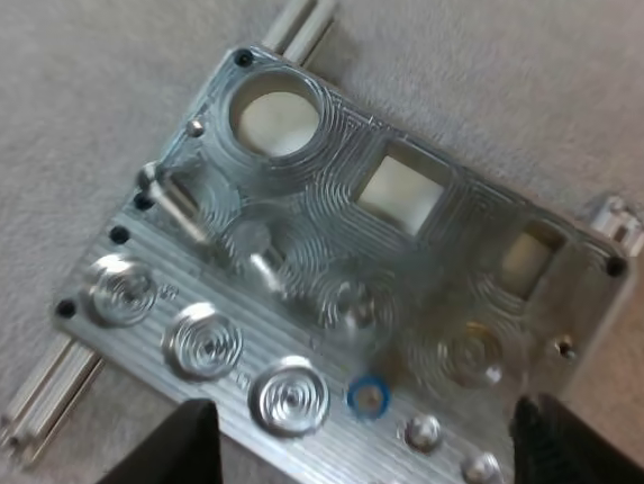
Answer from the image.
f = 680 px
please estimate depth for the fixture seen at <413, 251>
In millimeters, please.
338
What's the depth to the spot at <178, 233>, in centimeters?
34.5
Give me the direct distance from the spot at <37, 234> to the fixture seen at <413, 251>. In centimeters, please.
22.2
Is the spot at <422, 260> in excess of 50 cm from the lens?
No.
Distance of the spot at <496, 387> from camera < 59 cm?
Yes.
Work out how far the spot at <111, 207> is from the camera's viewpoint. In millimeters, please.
406
